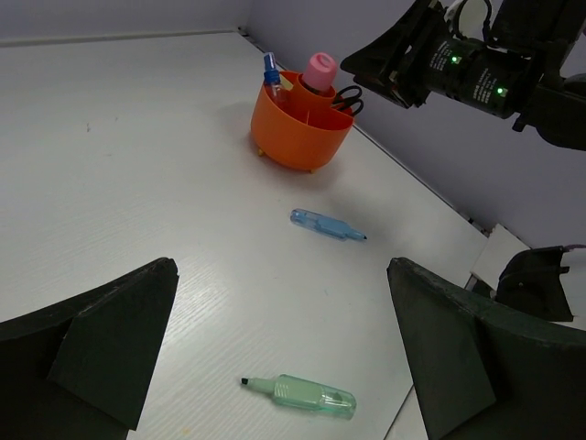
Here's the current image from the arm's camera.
Does the green marker lie left or right of the jaws?
a: right
b: left
a
How far away from the fingertips is the bowl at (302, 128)?
a: 0.140 m
b: 0.087 m
c: 0.226 m
d: 0.365 m
d
How far ahead of the fingertips is the green marker, measured along the gripper's pointing direction?
0.006 m
